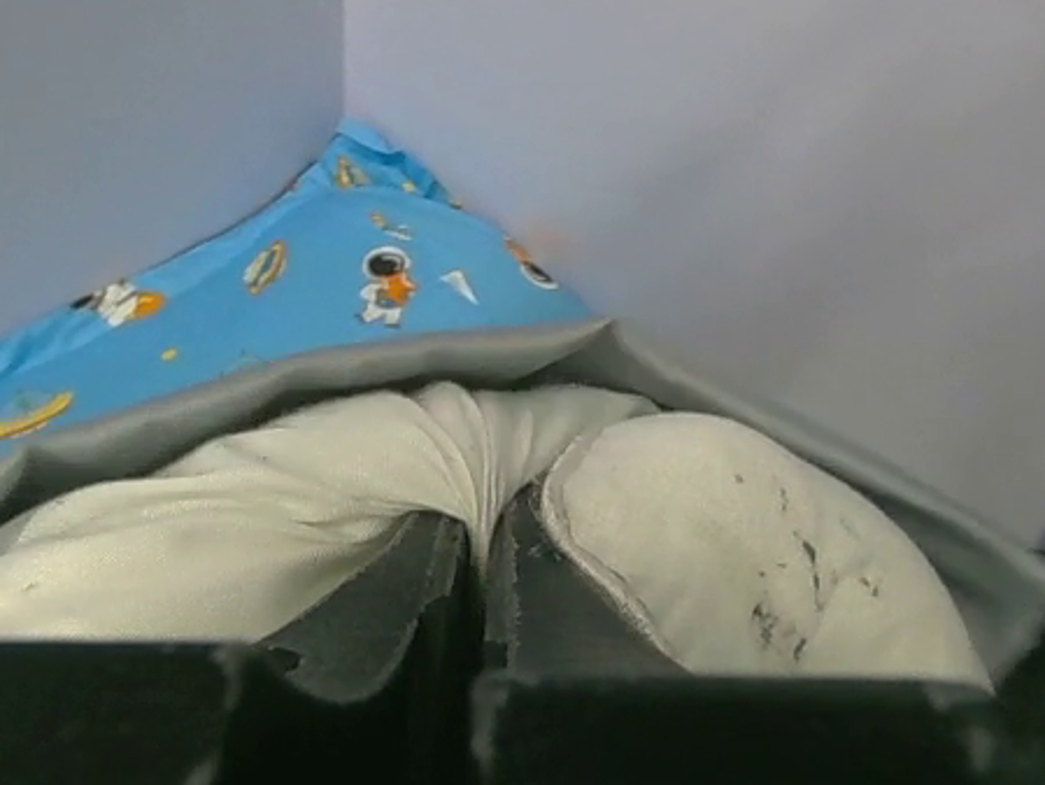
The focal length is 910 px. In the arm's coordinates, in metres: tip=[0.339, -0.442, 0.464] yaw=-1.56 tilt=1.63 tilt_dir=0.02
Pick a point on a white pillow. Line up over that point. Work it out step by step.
White pillow: pixel (718, 520)
Where the gripper would land: (490, 493)
Gap right in the image ≈ 0.025 m
Gap up in the image ≈ -0.025 m
Image right, in the arm's axes = (cos(yaw), sin(yaw)) = (cos(-1.56), sin(-1.56)) = (0.011, -1.000)
Image up, in the arm's axes = (-sin(yaw), cos(yaw)) = (1.000, 0.011)
Move = gap right * image right + gap up * image up = 0.025 * (0.011, -1.000) + (-0.025) * (1.000, 0.011) = (-0.025, -0.025) m
Goal = tip + move = (0.339, -0.442) + (-0.025, -0.025) = (0.314, -0.467) m
Distance to move = sqrt((-0.025)^2 + (-0.025)^2) = 0.035 m
Lined up before the move (within 0.02 m)? 0.035 >= 0.02, so no
